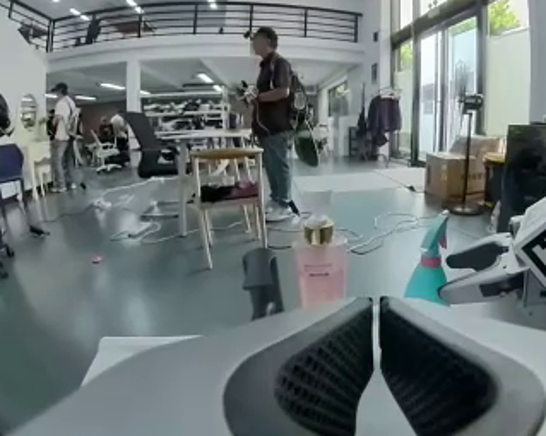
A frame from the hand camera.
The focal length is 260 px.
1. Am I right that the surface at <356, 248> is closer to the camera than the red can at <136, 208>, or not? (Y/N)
Red can not found.
